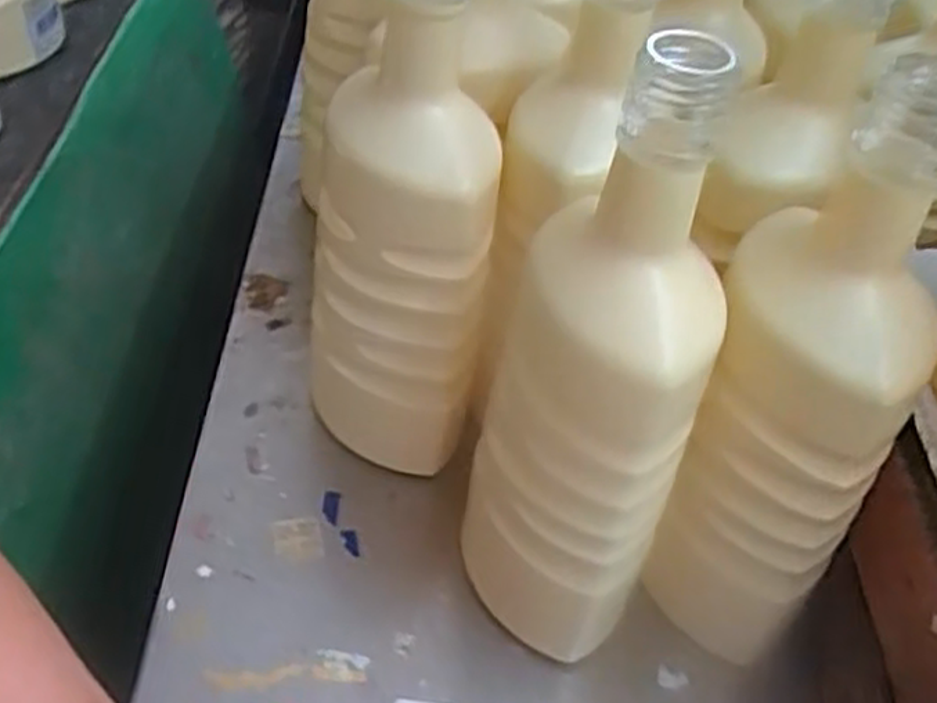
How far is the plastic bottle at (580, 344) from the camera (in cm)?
36.4
